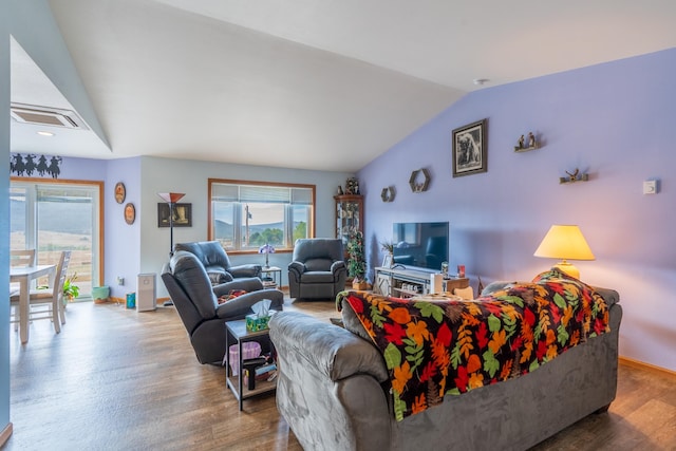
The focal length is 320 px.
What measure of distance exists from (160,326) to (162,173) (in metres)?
2.48

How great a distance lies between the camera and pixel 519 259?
3707 millimetres

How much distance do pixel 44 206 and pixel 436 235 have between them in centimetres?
595

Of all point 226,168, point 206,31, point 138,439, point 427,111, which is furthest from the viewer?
point 226,168

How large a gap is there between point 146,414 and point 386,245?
159 inches

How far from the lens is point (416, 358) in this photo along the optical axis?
4.28 ft

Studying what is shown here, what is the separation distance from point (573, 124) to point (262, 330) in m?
3.50

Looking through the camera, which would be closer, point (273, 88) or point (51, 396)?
point (51, 396)

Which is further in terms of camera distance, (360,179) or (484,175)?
(360,179)

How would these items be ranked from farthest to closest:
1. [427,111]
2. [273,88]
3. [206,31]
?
1. [427,111]
2. [273,88]
3. [206,31]

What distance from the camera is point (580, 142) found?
125 inches

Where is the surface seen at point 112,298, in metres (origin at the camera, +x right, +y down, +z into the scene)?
(-3.67, 1.18, 5.25)

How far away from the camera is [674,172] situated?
2596 millimetres

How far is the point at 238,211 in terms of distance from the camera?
586cm

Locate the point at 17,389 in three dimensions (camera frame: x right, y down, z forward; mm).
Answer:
(-2434, 1243, 2451)

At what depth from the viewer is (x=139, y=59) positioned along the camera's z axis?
10.0 ft

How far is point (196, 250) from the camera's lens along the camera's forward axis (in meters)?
4.76

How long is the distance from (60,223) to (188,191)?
6.56 ft

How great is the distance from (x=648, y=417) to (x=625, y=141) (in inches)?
86.9

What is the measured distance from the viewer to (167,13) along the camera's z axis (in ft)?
8.50

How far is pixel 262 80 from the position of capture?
355 centimetres

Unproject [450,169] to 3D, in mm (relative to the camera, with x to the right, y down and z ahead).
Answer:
(1606, -799, 4609)

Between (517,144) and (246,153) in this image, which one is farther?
(246,153)
